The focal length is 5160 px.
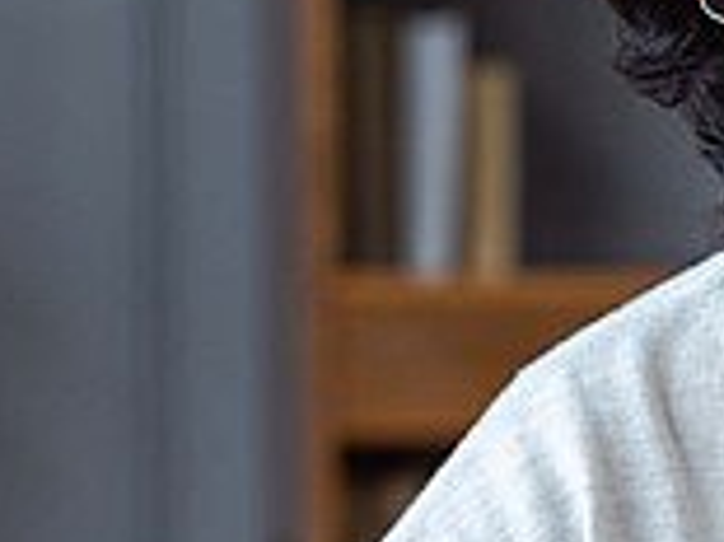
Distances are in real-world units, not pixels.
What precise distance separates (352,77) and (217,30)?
27cm

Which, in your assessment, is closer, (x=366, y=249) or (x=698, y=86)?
(x=698, y=86)

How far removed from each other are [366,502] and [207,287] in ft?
1.09

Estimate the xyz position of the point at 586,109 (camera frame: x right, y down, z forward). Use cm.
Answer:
(22, -16, 511)

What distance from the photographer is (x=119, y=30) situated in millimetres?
5063

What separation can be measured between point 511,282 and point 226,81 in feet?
1.41

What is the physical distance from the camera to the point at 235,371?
5111 mm

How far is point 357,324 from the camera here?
15.8 feet

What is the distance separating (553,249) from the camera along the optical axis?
203 inches

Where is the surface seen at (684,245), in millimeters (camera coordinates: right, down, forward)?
(322, -26, 5150)

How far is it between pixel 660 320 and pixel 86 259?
10.7ft

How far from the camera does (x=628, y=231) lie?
5.13m

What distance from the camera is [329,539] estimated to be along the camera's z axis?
474 centimetres

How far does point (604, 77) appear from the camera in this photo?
16.8 feet

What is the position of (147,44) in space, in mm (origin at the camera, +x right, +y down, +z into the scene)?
(-210, -222, 5066)

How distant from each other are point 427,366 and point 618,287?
0.63 ft

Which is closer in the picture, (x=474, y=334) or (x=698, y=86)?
(x=698, y=86)

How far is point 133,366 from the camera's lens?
512cm

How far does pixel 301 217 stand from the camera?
4.95 metres

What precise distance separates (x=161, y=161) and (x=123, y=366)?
21 cm
